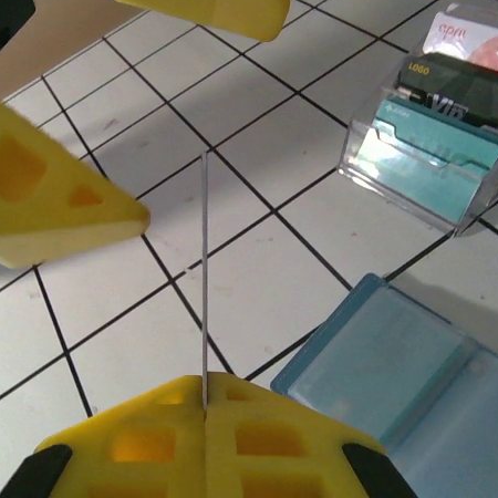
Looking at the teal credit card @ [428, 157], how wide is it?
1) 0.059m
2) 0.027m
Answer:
1
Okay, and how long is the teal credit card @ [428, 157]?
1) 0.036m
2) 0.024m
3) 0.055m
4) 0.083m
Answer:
4
